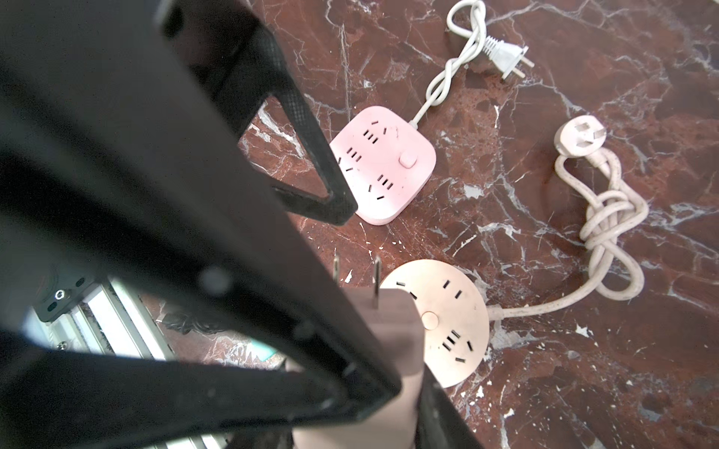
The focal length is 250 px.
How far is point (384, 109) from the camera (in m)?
0.268
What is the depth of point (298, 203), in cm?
12.2
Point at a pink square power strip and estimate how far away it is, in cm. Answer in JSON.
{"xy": [385, 156], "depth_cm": 25.5}
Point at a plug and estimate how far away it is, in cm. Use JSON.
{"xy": [505, 53], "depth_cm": 27.7}
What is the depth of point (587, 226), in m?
0.230
